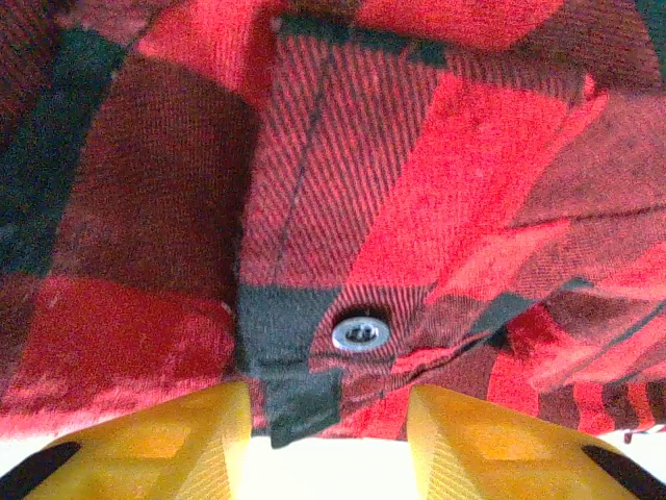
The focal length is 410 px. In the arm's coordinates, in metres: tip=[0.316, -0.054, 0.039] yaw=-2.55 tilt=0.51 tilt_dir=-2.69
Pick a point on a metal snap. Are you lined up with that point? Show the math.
Metal snap: pixel (361, 333)
Spot straight below the gripper: (318, 386)
Error right in the image: about 0.005 m
Error up in the image: about 0.022 m
Image right, in the arm's axes = (cos(yaw), sin(yaw)) = (cos(-2.55), sin(-2.55)) = (-0.830, -0.558)
Image up, in the arm's axes = (-sin(yaw), cos(yaw)) = (0.558, -0.830)
Move = error right * image right + error up * image up = 0.005 * (-0.830, -0.558) + 0.022 * (0.558, -0.830) = (0.008, -0.021) m
Target = tip + move = (0.316, -0.054) + (0.008, -0.021) = (0.324, -0.075) m
Length of the move = sqrt(0.008^2 + (-0.021)^2) = 0.022 m
Lined up (within 0.02 m)? 0.022 >= 0.02, so no
